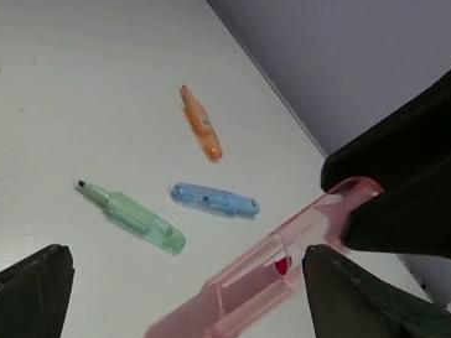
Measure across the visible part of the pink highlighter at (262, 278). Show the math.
Real span ≈ 2.1 cm
Endpoints: (244, 254), (280, 301)
Span in pixels = √((280 − 244)² + (301 − 254)²) = 59 px
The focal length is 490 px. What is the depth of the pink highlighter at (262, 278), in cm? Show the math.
Distance = focal length × real span / span in pixels = 490 × 2.1 / 59 = 17.4 cm
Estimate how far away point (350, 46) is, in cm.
76.9
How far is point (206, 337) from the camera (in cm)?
18.5
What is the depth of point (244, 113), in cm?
70.6
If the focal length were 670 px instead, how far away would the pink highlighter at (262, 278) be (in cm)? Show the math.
Distance = focal length × real span / span in pixels = 670 × 2.1 / 59 = 23.8 cm
